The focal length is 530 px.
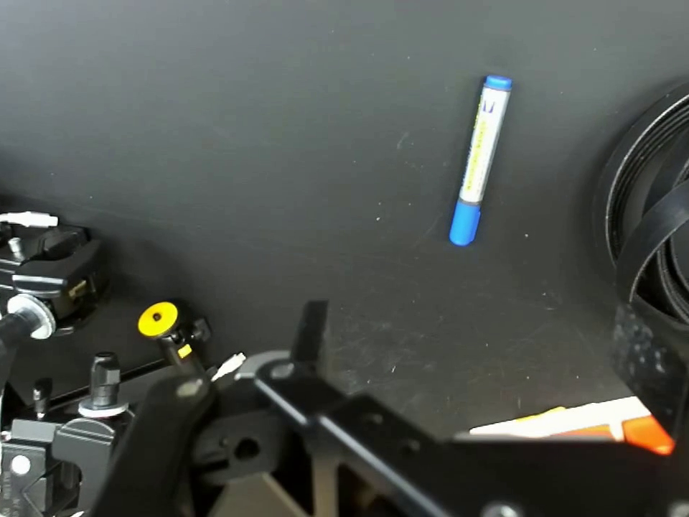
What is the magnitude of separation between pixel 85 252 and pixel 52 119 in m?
0.107

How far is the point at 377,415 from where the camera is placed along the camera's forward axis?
9.3 centimetres

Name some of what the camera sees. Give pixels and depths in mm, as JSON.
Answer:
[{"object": "marker", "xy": [479, 159], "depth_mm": 390}]

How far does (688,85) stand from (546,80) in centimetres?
9.5

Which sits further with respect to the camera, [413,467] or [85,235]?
[85,235]

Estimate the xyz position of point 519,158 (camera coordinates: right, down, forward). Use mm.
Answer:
(134, -77, 395)

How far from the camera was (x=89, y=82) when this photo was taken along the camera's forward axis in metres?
0.410

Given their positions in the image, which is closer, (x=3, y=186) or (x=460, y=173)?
(x=460, y=173)

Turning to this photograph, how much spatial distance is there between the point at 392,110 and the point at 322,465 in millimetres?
330

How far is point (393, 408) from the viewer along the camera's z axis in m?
0.533

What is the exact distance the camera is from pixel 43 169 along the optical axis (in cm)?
45.1

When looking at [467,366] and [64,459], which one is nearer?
[64,459]

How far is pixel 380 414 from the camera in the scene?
0.306ft

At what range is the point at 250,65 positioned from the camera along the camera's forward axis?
15.25 inches

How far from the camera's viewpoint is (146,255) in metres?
0.479

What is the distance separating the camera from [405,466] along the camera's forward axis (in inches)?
3.16

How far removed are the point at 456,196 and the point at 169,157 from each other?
232 millimetres

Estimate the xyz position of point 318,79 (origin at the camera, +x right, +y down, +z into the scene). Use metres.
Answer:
(-0.019, -0.130, 0.385)
